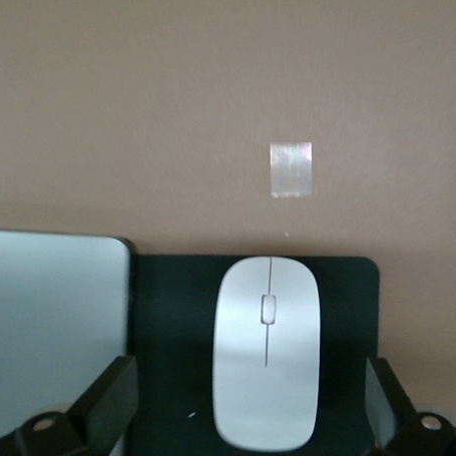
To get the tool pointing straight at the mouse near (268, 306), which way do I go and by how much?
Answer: 0.6 cm to the right, 1.2 cm up
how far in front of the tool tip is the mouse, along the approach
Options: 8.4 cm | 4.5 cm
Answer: 4.5 cm
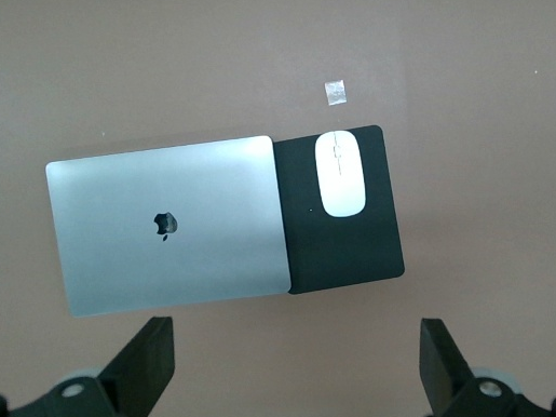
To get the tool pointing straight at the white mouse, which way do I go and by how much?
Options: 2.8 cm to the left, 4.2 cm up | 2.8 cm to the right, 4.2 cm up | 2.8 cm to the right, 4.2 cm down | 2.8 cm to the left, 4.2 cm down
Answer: 2.8 cm to the right, 4.2 cm up
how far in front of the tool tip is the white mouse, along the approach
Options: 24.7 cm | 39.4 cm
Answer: 39.4 cm
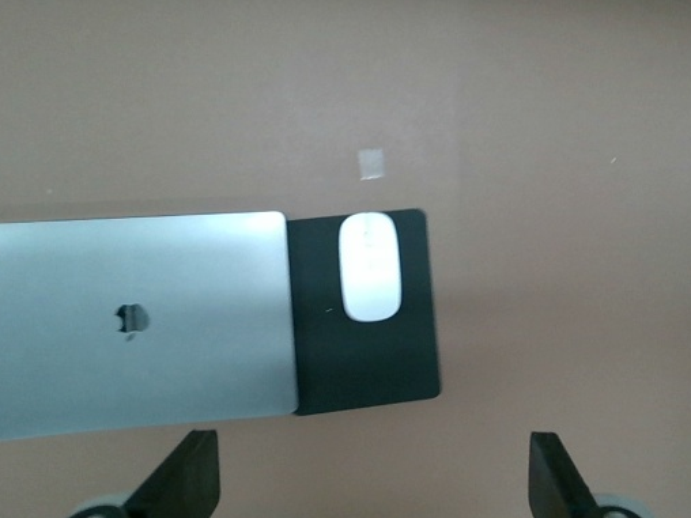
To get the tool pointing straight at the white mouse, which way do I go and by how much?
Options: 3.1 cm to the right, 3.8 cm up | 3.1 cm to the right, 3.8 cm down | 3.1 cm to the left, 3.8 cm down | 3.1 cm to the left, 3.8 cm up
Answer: 3.1 cm to the left, 3.8 cm up
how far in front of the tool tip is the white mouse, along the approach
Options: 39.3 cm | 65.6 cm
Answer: 39.3 cm
